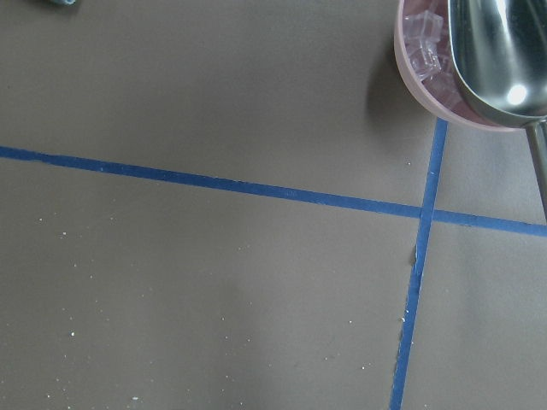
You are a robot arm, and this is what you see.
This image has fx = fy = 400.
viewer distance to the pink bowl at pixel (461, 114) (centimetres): 27.6
